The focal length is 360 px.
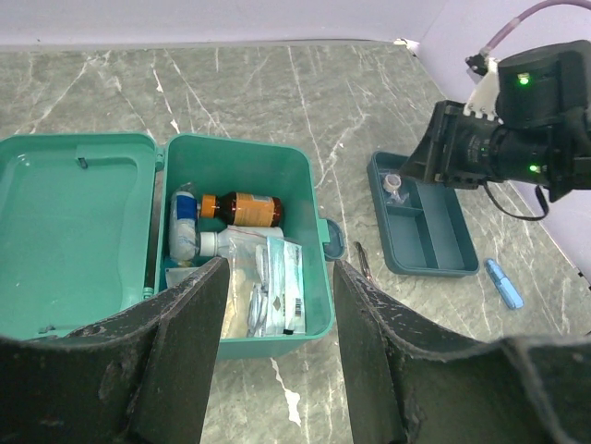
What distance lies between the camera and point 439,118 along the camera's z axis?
1.400ft

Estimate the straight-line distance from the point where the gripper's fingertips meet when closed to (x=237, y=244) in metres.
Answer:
0.237

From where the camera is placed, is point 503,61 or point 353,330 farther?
point 503,61

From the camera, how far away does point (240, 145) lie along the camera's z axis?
40.2 cm

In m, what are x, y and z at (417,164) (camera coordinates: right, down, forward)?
(0.164, -0.080, 0.480)

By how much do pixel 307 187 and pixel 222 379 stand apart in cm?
23.0

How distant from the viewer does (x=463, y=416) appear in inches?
1.71

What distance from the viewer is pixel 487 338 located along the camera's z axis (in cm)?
52.7

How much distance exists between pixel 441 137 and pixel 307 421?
36.2 cm

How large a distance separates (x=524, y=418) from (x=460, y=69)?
95.0 centimetres

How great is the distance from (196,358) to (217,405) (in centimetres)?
32.1

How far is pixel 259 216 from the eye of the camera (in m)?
0.456

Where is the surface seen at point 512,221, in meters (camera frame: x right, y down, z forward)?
(0.410, -0.006, 0.673)

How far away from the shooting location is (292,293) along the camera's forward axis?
1.237 feet

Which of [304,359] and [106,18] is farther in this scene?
[106,18]

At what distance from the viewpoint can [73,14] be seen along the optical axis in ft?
1.757

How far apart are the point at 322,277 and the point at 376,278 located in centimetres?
18.9

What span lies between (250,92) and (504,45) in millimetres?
537

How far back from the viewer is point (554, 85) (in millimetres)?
305

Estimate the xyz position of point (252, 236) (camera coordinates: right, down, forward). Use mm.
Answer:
(-45, 13, 389)

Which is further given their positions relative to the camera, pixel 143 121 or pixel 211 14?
pixel 211 14

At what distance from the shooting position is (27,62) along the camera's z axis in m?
0.507

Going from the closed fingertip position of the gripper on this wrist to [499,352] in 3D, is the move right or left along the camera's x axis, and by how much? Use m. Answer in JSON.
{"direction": "right", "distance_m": 0.019}

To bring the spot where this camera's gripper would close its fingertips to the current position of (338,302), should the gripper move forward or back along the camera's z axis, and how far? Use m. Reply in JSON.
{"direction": "back", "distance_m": 0.020}

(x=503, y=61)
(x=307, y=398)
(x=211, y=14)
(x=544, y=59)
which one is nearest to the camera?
(x=544, y=59)

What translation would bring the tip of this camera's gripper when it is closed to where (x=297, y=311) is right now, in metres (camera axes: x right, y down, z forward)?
(0.002, 0.071, 0.226)

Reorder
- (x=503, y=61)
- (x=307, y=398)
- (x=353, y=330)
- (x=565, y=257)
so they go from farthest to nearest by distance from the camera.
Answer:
(x=565, y=257) > (x=307, y=398) > (x=503, y=61) > (x=353, y=330)
